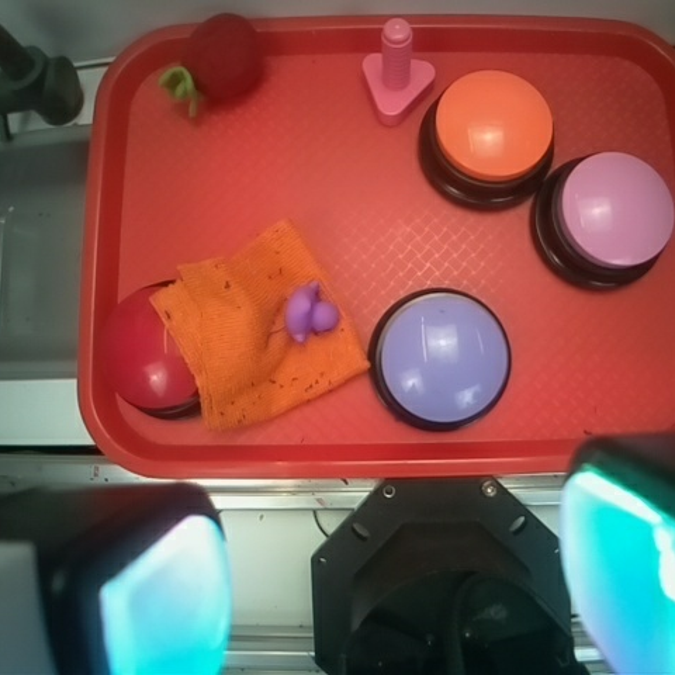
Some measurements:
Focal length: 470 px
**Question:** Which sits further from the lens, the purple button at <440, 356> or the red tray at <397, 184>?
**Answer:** The red tray.

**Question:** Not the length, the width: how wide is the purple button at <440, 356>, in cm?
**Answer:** 8.0 centimetres.

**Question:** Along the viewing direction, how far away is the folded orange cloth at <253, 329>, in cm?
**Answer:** 24.7 centimetres.

